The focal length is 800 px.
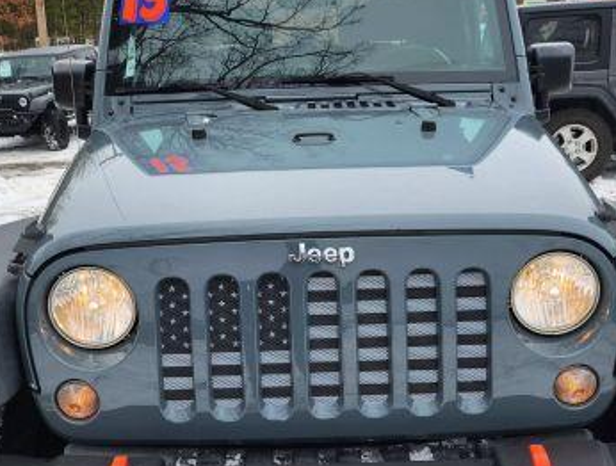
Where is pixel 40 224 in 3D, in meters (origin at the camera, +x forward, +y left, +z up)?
(2.06, 0.69, 0.02)

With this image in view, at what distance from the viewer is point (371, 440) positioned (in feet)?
6.00

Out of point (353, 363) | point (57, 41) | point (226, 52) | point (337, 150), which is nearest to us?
point (353, 363)

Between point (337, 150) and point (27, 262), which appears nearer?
point (27, 262)

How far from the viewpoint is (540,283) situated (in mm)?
1778

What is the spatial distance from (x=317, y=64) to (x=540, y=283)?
1395 mm

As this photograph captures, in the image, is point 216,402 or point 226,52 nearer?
point 216,402

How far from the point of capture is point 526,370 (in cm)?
179

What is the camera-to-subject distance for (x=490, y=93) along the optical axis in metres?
2.87

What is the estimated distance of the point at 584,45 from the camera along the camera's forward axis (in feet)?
27.6

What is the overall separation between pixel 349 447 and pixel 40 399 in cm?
72

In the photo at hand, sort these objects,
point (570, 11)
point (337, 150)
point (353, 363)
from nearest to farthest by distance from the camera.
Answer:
point (353, 363)
point (337, 150)
point (570, 11)

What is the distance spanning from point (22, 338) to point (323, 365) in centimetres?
69

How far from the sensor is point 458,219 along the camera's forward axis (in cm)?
177

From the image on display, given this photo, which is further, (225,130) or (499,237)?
(225,130)

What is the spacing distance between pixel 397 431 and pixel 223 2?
1.84 meters

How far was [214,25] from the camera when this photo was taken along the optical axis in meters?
2.96

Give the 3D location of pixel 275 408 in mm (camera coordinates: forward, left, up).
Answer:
(1781, 74, -392)

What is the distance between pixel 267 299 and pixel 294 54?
1.38 metres

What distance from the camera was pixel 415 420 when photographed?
1.79 m

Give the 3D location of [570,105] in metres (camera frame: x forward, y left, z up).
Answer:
(8.29, -2.68, 1.29)

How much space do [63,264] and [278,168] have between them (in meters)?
0.63

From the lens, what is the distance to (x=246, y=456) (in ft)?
6.01
